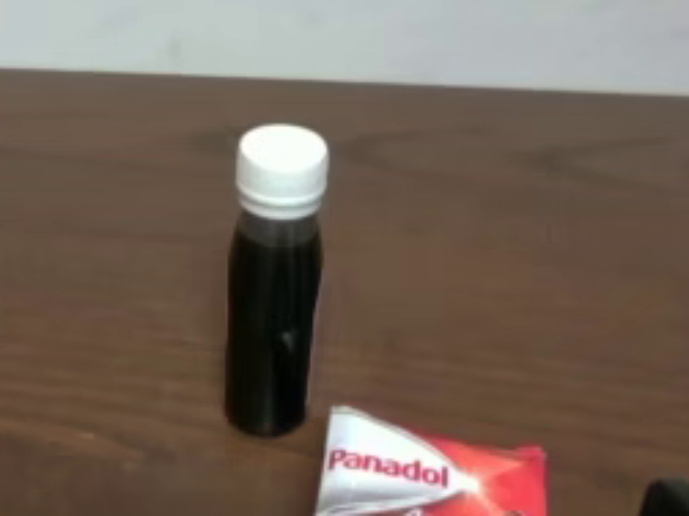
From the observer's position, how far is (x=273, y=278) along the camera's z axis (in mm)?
301

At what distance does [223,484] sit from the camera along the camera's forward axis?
1.034 feet

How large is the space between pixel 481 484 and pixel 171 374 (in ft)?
0.441

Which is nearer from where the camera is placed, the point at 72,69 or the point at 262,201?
the point at 262,201

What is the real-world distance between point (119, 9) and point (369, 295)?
286 mm

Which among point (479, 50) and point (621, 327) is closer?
point (621, 327)

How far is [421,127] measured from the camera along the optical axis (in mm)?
569

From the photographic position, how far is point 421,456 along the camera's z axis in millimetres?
291

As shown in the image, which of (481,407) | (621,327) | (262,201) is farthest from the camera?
(621,327)

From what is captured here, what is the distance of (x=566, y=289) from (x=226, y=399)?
0.182 metres

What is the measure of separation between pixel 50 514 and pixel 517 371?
19.6 centimetres

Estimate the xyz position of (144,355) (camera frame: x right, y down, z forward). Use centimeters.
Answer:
(-8.4, 4.1, 36.6)

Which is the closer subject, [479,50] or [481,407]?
[481,407]

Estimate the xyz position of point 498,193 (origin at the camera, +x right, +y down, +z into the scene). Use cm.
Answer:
(8.1, -3.6, 50.7)

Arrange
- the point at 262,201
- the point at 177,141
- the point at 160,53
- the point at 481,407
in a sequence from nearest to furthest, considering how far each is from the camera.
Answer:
the point at 262,201 < the point at 481,407 < the point at 177,141 < the point at 160,53

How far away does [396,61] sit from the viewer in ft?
1.993

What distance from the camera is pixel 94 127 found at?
0.528 meters

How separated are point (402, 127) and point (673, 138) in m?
0.164

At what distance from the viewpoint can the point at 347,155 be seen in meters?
0.529

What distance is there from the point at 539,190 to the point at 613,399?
6.49 inches

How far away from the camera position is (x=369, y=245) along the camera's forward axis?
1.478 feet

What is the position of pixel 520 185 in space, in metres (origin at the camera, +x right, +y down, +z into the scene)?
(0.094, -0.041, 0.515)

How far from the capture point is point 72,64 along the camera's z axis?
592 mm
